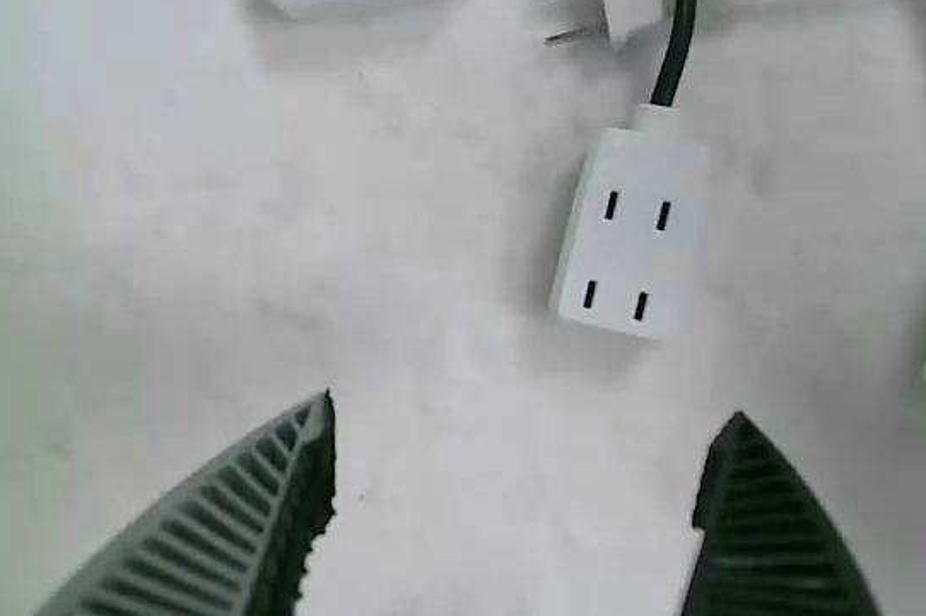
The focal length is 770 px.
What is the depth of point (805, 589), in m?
0.089
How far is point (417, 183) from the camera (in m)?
0.208
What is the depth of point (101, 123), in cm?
22.0
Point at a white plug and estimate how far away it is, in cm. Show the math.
Pixel: (624, 278)
Edges: (611, 330), (665, 108)
Apparent size = √((665 - 611)² + (330 - 108)²) = 228 px
True size ≈ 5.6 cm
Depth = focal length · true size / apparent size = 770 · 5.6 / 228 = 18.9 cm
